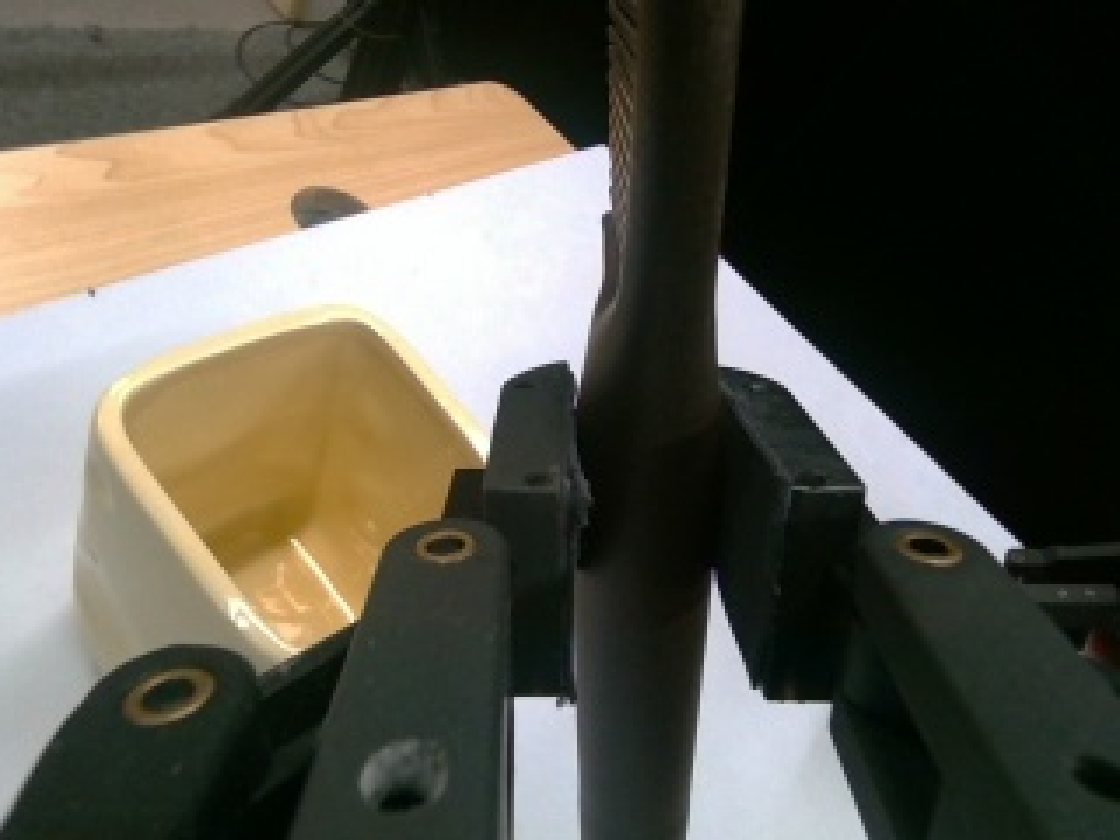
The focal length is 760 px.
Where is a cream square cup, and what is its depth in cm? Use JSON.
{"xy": [278, 446], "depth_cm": 23.4}
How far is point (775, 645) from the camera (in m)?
0.082
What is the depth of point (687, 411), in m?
0.089
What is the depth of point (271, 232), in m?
0.397
